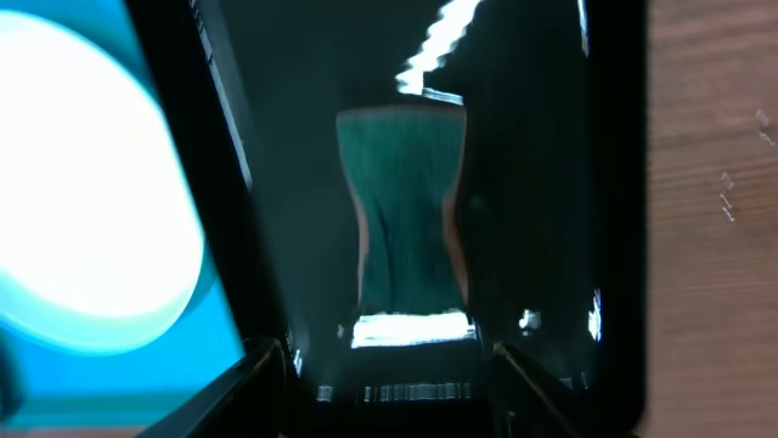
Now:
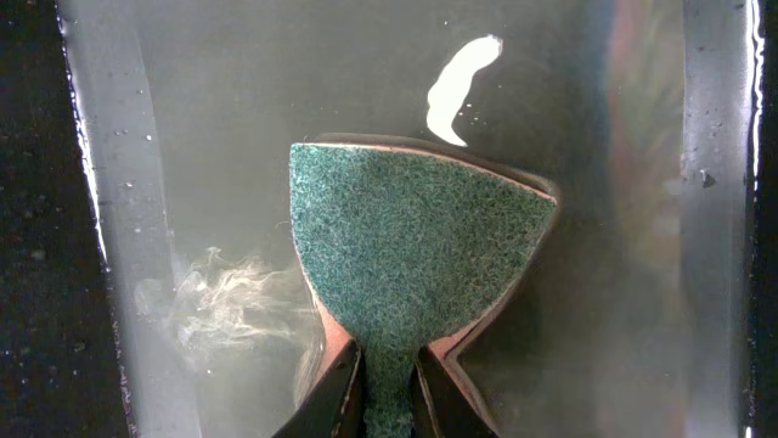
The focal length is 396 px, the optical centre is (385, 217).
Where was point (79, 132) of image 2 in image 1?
[224, 110]
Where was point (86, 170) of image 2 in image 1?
[230, 132]
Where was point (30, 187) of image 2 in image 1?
[212, 144]
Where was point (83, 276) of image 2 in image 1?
[238, 190]
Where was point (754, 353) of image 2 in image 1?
[595, 195]
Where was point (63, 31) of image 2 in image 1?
[209, 53]
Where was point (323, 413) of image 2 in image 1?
on the gripper
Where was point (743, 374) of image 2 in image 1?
[591, 207]
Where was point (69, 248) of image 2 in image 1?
[231, 175]
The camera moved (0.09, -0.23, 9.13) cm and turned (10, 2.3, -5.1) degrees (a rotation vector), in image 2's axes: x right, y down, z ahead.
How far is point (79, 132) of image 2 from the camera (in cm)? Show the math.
Same point in image 1: (224, 110)
Lens distortion: small
Without the rotation = (224, 110) rotated by (-10, -2.3, 5.1) degrees = (218, 166)
Parallax in x = 218 − 79 = 139 px
Pixels from centre = 218 − 385 = -167 px
Depth = (focal length × move right − pixels from centre × move ahead) / parallax = (396 × 0.09 − (-167) × 9.13) / 139 = (35.64 − (-1524.71)) / 139 = 1560.35 / 139 = 11.2 cm
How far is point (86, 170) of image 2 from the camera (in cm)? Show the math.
Same point in image 1: (230, 132)
Lens distortion: small
Without the rotation = (230, 132) rotated by (-10, -2.3, 5.1) degrees = (221, 188)
Parallax in x = 221 − 86 = 135 px
Pixels from centre = 221 − 385 = -164 px
Depth = (focal length × move right − pixels from centre × move ahead) / parallax = (396 × 0.09 − (-164) × 9.13) / 135 = (35.64 − (-1497.32)) / 135 = 1532.96 / 135 = 11.4 cm
